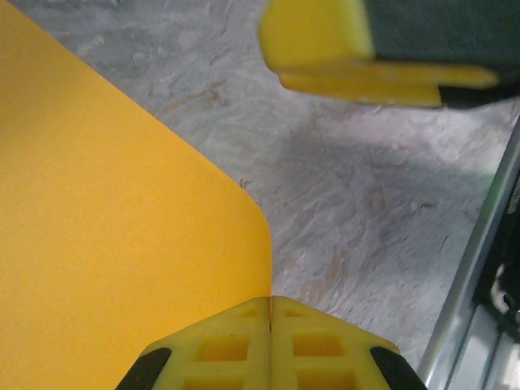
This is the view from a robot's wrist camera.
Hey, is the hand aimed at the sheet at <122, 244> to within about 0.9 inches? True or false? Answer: False
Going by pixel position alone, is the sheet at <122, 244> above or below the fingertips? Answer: Above
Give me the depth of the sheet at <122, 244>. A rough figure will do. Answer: Approx. 5 inches
